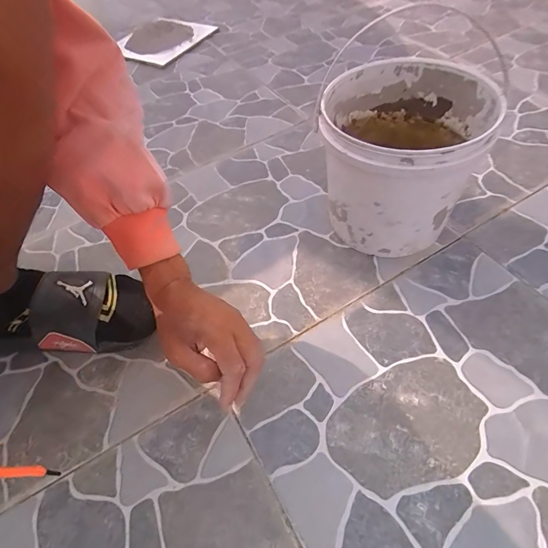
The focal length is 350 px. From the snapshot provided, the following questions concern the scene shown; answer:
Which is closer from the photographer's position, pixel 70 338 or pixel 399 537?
pixel 399 537

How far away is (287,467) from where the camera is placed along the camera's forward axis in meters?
0.364

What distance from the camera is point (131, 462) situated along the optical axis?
382 millimetres

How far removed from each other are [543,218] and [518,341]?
0.755ft

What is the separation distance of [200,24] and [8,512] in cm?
113.4

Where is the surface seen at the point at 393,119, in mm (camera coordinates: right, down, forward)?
(178, -230, 522)

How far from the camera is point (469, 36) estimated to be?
3.119 ft

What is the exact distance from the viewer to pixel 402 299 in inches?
18.29

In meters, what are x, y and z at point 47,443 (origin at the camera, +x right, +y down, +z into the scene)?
(-0.260, 0.195, 0.401)

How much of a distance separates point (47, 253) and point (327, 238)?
45.3cm

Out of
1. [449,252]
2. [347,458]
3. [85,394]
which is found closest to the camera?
[347,458]

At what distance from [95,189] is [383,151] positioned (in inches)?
11.14

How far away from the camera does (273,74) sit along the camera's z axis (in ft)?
2.634

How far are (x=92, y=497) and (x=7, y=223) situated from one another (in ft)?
0.941

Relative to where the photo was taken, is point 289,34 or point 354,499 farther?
point 289,34

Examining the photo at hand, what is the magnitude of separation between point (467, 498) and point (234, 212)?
477 millimetres

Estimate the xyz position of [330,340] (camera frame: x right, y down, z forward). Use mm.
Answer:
(72, 84, 443)

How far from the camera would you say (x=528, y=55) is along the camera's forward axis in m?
0.930

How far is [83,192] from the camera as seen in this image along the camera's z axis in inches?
12.51

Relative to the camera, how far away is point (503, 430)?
364 millimetres

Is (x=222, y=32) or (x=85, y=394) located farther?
(x=222, y=32)

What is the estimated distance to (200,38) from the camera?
962mm

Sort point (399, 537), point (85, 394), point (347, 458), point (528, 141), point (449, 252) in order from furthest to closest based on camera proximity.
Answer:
point (528, 141) > point (449, 252) > point (85, 394) > point (347, 458) > point (399, 537)
